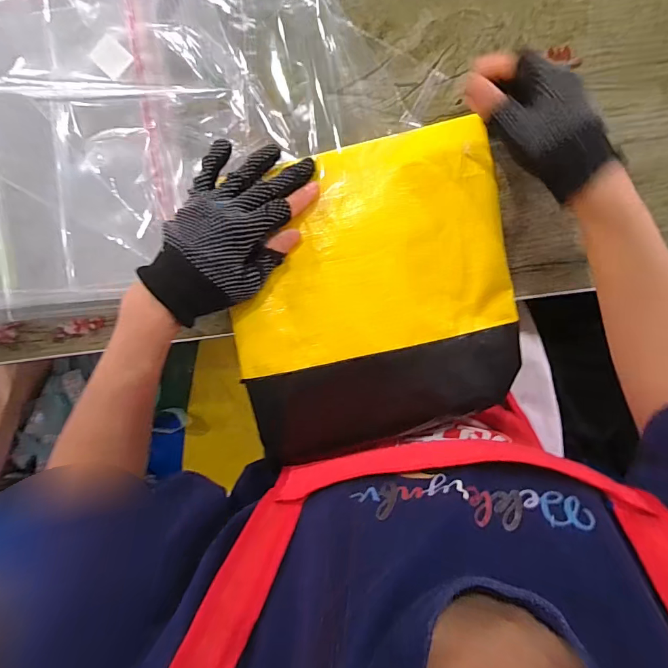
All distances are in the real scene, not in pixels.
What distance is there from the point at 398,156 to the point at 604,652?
13.37 inches

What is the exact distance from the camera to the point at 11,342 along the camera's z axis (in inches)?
20.28

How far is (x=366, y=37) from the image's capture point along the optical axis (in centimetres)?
40.4

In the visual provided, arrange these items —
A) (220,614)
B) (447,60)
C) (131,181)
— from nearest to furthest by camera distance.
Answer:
1. (220,614)
2. (447,60)
3. (131,181)

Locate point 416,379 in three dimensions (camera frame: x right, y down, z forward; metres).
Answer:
(0.069, 0.038, 0.357)

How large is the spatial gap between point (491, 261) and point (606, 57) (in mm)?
225

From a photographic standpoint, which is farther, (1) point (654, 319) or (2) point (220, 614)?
(1) point (654, 319)

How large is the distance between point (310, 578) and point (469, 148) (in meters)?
0.34

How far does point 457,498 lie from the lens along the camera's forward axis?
0.852ft

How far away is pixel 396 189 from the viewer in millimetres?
360

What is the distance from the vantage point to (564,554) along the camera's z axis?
221 millimetres

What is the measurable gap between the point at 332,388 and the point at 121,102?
14.06 inches

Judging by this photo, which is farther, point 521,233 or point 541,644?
point 521,233

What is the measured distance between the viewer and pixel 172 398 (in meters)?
0.98

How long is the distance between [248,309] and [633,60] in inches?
16.47

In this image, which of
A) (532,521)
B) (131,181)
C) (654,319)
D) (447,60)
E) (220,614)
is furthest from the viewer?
(131,181)

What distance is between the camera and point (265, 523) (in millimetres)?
272

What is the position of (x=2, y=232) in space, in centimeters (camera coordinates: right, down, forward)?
(-37.0, -11.3, 47.5)

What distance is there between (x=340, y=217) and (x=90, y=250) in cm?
29.4

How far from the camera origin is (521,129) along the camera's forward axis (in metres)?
0.31

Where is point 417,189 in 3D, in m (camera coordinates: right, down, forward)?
(0.070, -0.121, 0.359)

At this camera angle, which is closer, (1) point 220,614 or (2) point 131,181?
(1) point 220,614

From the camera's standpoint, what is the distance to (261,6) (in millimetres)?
412
